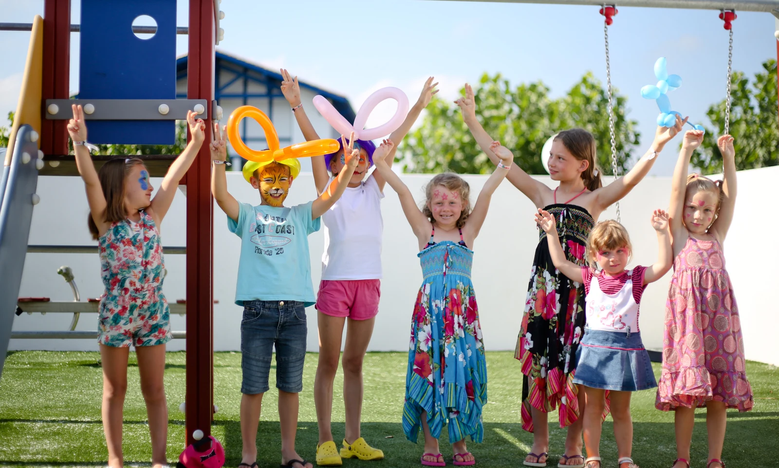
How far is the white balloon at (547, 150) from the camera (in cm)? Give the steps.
Edges: (554, 134), (546, 171)
Physical size ≈ 33.5 cm
Apparent size = √((554 - 546)² + (171 - 134)²) = 38 px
Focal length ≈ 680 px
Depth = focal length · physical size / apparent size = 680 · 33.5 / 38 = 599.5 cm
